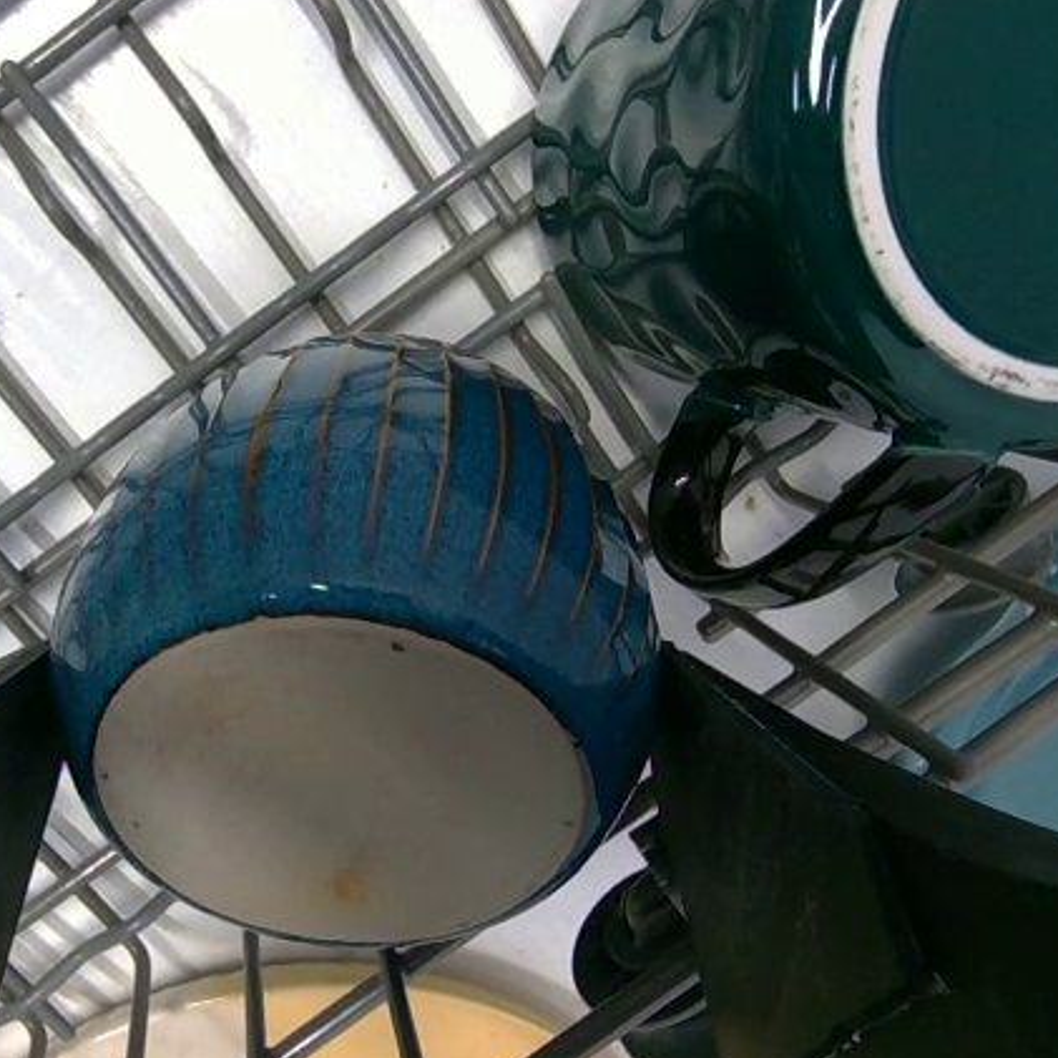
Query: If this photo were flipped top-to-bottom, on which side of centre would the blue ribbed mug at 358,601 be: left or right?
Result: Left
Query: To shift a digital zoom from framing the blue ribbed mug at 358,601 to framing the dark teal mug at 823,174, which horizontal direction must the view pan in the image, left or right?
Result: Right
